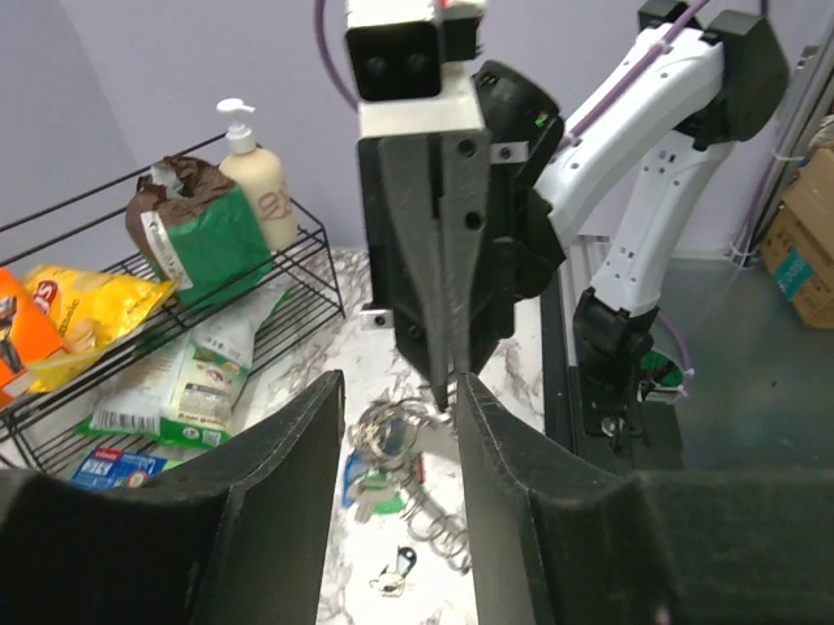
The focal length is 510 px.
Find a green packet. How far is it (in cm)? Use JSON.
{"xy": [175, 397], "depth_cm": 58.9}
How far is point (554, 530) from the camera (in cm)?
4.7
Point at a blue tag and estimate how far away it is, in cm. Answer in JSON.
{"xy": [795, 272], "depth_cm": 74.1}
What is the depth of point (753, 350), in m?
0.705
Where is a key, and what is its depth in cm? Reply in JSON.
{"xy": [369, 495], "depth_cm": 58.4}
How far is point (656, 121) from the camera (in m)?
0.378
